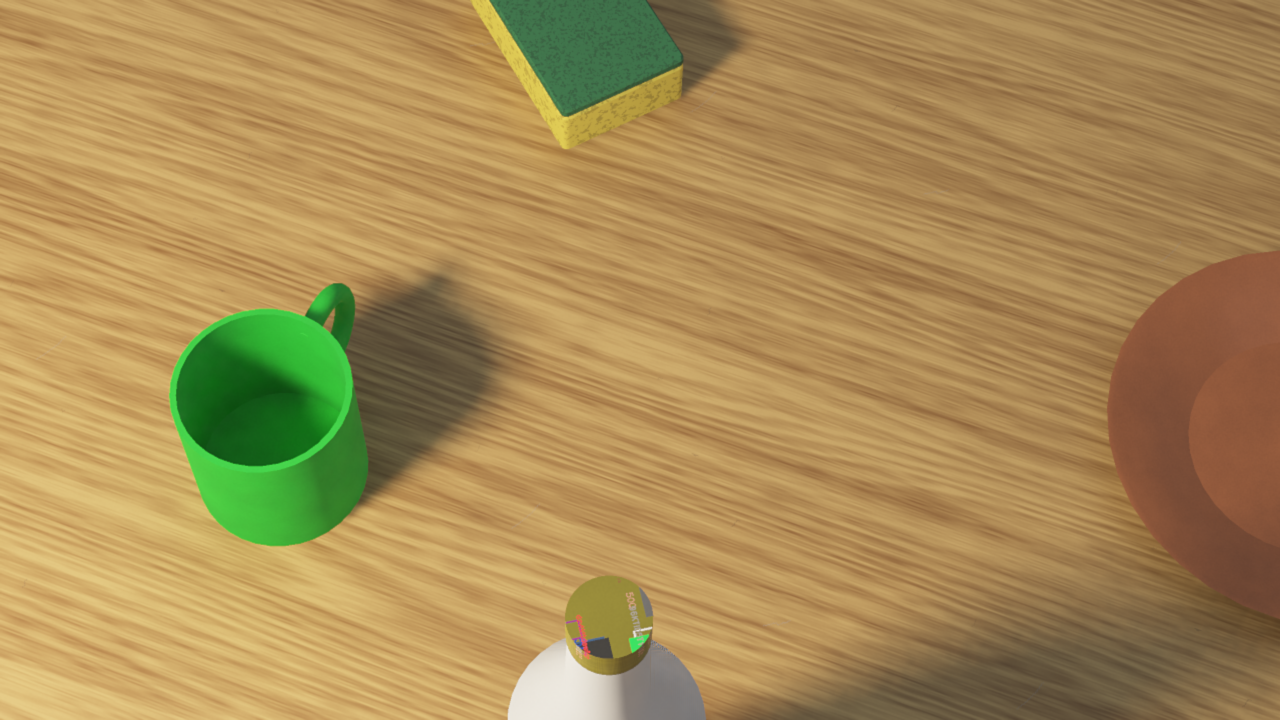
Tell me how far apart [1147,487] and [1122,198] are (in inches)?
6.75

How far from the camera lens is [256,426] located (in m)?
1.165

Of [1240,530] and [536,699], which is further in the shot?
[1240,530]

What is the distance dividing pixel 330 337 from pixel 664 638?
0.692ft

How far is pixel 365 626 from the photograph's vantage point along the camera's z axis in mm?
1124

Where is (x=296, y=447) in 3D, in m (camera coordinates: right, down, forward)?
(-0.167, 0.043, 1.161)

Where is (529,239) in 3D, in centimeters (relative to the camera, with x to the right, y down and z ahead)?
(-5.6, -6.2, 122.0)

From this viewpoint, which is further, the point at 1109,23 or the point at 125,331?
the point at 1109,23

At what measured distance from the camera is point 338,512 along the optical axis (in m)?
1.137

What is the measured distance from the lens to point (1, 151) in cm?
123.7

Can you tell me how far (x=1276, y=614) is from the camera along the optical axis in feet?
3.655

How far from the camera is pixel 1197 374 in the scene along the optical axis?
1186mm

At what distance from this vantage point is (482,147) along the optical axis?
124.4 cm

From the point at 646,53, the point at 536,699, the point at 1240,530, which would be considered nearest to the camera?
the point at 536,699

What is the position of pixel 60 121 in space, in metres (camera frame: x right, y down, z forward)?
(-0.303, -0.125, 1.246)

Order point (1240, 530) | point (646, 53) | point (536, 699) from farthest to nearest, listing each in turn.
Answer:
point (646, 53) > point (1240, 530) > point (536, 699)

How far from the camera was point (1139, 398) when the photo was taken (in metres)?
1.169

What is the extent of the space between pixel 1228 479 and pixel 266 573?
46.7cm

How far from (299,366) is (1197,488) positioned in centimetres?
43.8

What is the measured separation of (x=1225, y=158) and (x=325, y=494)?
19.79 inches

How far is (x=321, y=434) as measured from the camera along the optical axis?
116.4cm

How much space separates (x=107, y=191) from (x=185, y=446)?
0.206 metres
